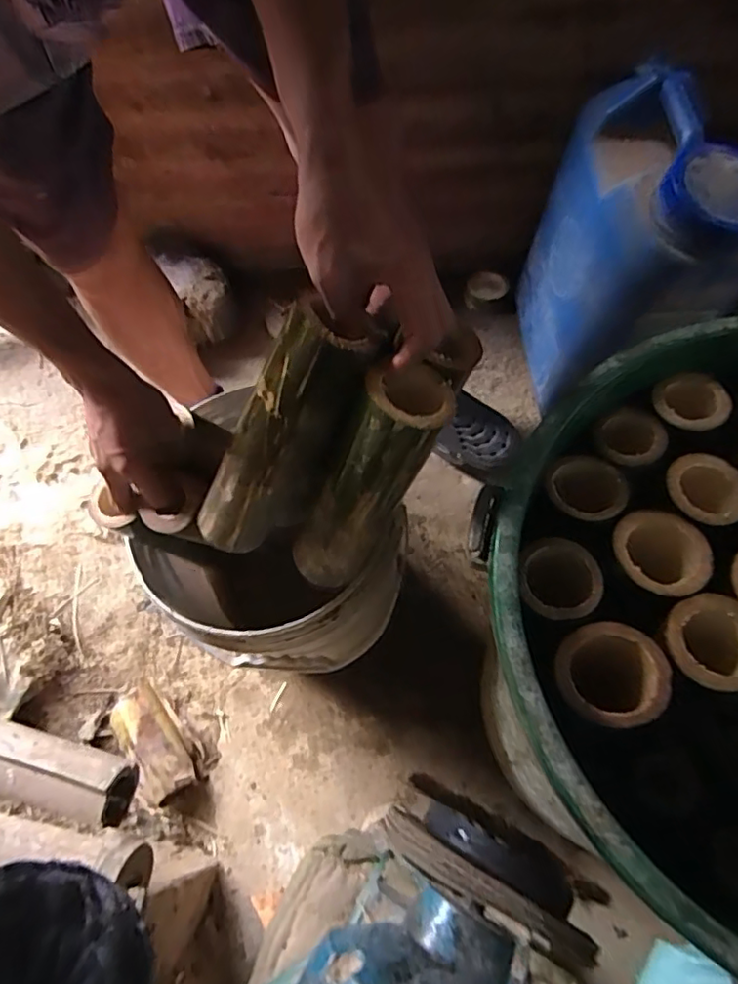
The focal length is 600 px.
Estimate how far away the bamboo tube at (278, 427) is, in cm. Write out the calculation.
Opposite edges: (324, 311), (211, 547)
True span ~ 20.4 cm
Span in the image = sqrt((324 - 211)**2 + (547 - 311)**2) = 262 px
Depth = focal length * true span / span in the image = 600 * 20.4 / 262 = 46.7 cm
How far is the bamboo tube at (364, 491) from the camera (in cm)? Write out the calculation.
Opposite edges: (426, 364), (315, 585)
True span ~ 20.0 cm
Span in the image = sqrt((426 - 315)**2 + (585 - 364)**2) = 247 px
Depth = focal length * true span / span in the image = 600 * 20.0 / 247 = 48.6 cm
